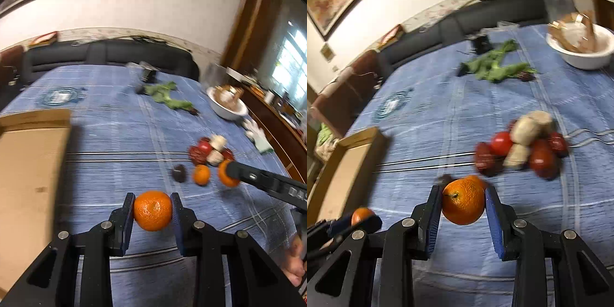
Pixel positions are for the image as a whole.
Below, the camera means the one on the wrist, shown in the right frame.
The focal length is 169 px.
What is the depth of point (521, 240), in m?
0.067
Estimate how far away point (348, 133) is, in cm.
47.0
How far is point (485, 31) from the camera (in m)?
0.741
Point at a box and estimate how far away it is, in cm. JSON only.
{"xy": [350, 174], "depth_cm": 32.4}
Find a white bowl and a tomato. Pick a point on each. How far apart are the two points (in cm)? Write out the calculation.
White bowl: at (585, 61), depth ≈ 20.3 cm
Tomato: at (501, 143), depth ≈ 19.0 cm
Offset across the image ≈ 22.0 cm
Depth offset = 20.3 - 19.0 = 1.3 cm
Distance = √(offset across the image² + depth offset²) = √(22.0² + 1.3²) = 22.0 cm
